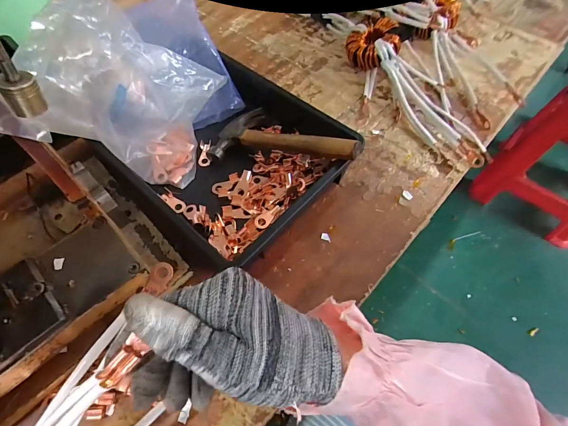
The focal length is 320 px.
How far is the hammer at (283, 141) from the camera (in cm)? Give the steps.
Opposite edges: (210, 147), (362, 148)
True size parallel to the image plane: about 21.3 cm
Size in pixels = sqrt((362 - 210)^2 + (148 - 147)^2) = 152 px
Distance from the camera = focal length * true size / size in pixels = 320 * 21.3 / 152 = 44.8 cm
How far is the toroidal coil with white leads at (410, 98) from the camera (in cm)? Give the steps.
Opposite edges: (372, 15), (477, 166)
True size parallel to the image plane: about 30.6 cm
Size in pixels = sqrt((477 - 372)^2 + (166 - 15)^2) = 184 px
Distance from the camera = focal length * true size / size in pixels = 320 * 30.6 / 184 = 53.2 cm
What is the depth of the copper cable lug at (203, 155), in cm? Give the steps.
Opposite edges: (202, 140), (202, 167)
True size parallel to the image plane: about 4.0 cm
Size in pixels = 167 - 140 = 27 px
Distance from the camera = focal length * true size / size in pixels = 320 * 4.0 / 27 = 47.4 cm
